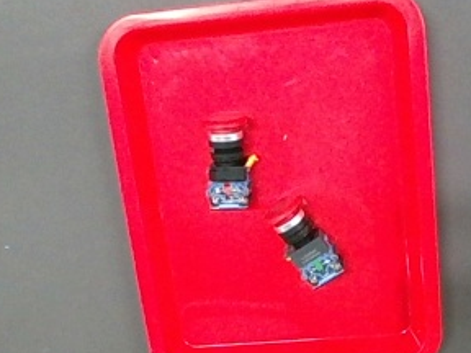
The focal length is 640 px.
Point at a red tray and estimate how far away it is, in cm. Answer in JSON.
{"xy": [326, 72], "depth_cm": 53.8}
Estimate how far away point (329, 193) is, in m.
0.563
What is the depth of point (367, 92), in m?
0.539
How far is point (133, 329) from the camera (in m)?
0.609
